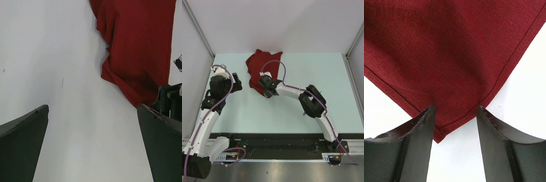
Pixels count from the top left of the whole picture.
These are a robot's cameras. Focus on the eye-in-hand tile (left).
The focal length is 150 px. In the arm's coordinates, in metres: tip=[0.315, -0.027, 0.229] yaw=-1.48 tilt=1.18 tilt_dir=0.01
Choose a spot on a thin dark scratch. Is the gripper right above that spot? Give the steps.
Thin dark scratch: pixel (62, 83)
Spot straight below the gripper: (78, 122)
Offset right in the picture ≈ -0.040 m
Offset up in the picture ≈ 0.091 m
Picture right, in the arm's axes = (cos(yaw), sin(yaw)) = (cos(-1.48), sin(-1.48)) = (0.091, -0.996)
Picture up, in the arm's axes = (-sin(yaw), cos(yaw)) = (0.996, 0.091)
Move = offset right · picture right + offset up · picture up = -0.040 · (0.091, -0.996) + 0.091 · (0.996, 0.091) = (0.087, 0.048) m
New position = tip + move = (0.315, -0.027) + (0.087, 0.048) = (0.402, 0.021) m
Length of the move = √(0.087² + 0.048²) = 0.099 m
Lined up (within 0.02 m)? 0.099 ≥ 0.02, so no
